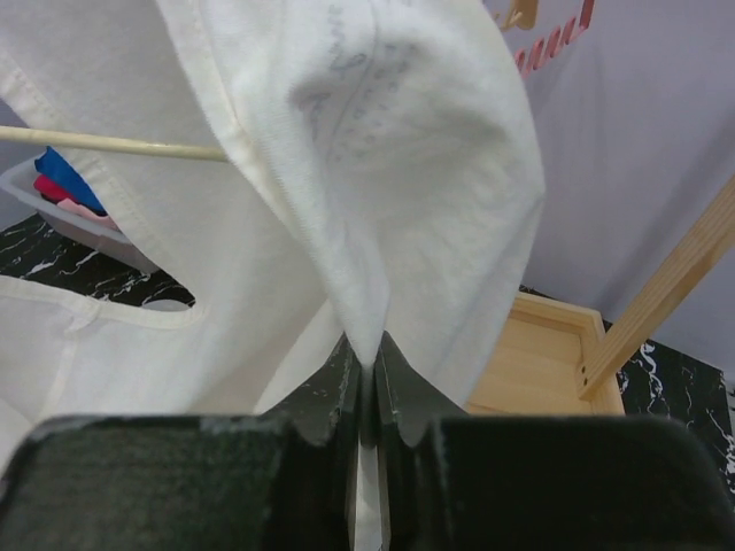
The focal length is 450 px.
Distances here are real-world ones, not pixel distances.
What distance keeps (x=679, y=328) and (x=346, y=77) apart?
2.595ft

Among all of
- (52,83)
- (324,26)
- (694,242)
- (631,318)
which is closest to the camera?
(324,26)

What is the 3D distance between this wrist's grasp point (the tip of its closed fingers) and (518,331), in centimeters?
59.9

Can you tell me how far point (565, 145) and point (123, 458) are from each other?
681 millimetres

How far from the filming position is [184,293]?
0.657 metres

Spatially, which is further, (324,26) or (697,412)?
(697,412)

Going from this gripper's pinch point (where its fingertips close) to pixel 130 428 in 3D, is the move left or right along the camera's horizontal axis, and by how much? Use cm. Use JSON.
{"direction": "left", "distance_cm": 1.7}

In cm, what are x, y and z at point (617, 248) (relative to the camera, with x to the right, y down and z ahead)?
(37.1, -4.8, 67.5)

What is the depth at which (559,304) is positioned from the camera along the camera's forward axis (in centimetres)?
69.8

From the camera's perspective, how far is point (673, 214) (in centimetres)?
61.1

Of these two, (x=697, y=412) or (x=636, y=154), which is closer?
(x=636, y=154)

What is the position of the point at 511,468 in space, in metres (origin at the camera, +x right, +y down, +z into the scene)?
(0.010, 0.013, 0.031)

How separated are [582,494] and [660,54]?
642mm

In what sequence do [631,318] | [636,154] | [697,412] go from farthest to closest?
[697,412], [636,154], [631,318]

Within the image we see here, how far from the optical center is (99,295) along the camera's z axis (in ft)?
2.078

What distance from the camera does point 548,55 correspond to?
1.834ft

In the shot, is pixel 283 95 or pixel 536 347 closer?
pixel 283 95

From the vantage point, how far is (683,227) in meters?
0.615

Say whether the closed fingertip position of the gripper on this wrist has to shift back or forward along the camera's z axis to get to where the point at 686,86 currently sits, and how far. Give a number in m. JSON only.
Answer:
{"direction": "forward", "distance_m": 0.372}

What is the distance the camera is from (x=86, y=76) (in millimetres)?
147

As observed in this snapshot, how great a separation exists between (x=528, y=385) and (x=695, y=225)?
28.7cm

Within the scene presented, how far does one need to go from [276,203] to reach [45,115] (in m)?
0.105

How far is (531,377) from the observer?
25.13 inches

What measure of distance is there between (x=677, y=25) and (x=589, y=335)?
41.2 cm

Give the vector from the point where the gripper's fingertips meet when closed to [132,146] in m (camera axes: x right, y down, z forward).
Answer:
(-0.083, -0.067, 0.009)

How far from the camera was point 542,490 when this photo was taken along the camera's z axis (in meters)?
0.030

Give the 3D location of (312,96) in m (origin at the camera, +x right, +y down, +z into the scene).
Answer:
(-0.013, -0.042, 0.102)
